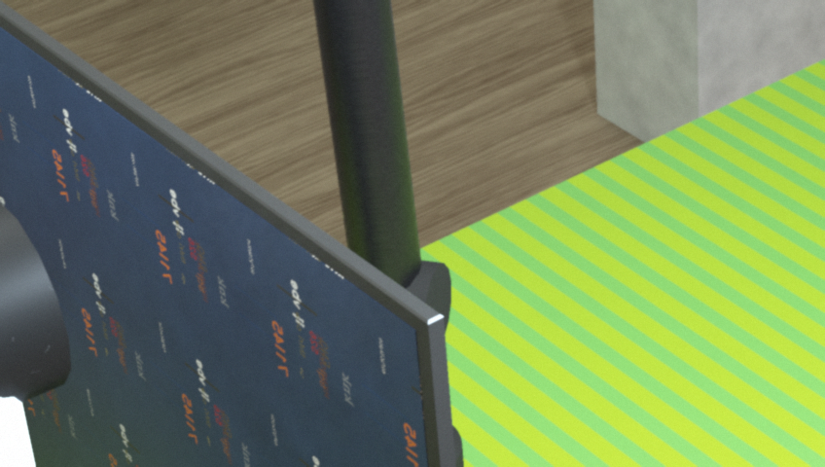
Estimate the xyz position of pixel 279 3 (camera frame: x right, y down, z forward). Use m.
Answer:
(-0.206, -0.358, 3.760)

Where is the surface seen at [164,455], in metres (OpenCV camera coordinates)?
(-0.131, 0.118, 1.284)

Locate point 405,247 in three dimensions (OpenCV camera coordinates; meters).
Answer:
(-0.005, 0.009, 1.530)

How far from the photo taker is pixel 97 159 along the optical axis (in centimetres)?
119.8

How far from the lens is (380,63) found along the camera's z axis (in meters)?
1.444

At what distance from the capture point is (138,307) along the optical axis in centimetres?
123.2

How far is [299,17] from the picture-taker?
371.9 cm

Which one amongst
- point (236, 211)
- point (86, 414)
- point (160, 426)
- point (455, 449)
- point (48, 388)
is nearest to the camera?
point (48, 388)

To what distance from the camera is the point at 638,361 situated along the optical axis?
1759mm

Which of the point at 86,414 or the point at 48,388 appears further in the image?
the point at 86,414

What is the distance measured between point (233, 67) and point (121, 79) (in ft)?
0.553

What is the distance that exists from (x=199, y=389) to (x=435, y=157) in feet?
7.091

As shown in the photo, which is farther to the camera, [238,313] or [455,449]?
[455,449]

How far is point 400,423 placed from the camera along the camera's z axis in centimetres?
103.8

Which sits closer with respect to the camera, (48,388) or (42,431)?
(48,388)

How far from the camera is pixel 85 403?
1.354 m

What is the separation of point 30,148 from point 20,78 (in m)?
0.045

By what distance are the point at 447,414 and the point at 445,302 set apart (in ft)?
1.878

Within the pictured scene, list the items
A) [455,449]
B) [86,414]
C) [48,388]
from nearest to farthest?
[48,388] < [86,414] < [455,449]

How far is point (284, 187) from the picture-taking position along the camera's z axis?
3322 mm

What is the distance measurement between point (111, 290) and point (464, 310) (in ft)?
1.989

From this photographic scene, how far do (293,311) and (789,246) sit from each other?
855 millimetres

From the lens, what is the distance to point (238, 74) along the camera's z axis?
358.7 cm
